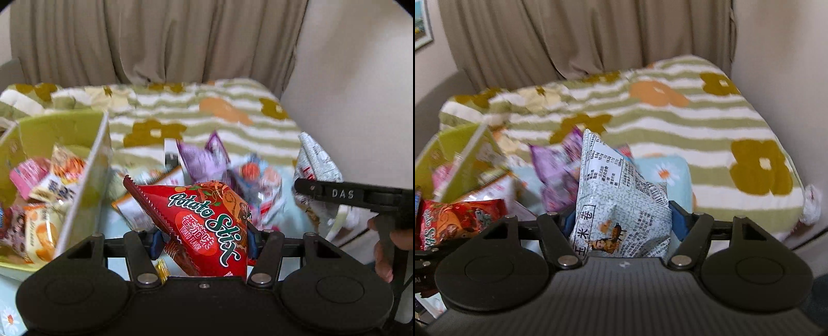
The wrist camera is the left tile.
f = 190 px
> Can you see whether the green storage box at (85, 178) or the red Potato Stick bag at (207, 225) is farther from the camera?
The green storage box.
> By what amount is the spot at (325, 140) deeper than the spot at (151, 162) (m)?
About 0.335 metres.
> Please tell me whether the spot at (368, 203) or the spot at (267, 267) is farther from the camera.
The spot at (368, 203).
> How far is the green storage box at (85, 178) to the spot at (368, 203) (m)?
About 0.312 metres.
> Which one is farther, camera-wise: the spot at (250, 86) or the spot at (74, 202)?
The spot at (250, 86).
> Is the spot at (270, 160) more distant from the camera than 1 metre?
No.
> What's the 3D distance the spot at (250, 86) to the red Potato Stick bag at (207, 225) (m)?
About 1.310 metres.
